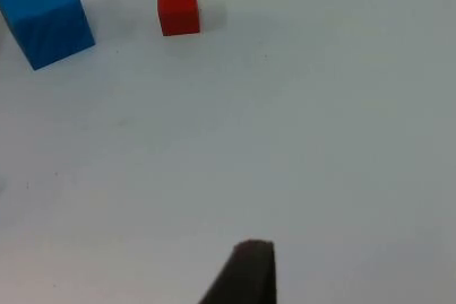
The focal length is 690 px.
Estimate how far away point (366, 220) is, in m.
0.45
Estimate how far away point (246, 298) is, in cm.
9.3
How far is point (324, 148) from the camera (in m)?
0.48
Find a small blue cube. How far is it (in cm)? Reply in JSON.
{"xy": [41, 8], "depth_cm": 49.3}
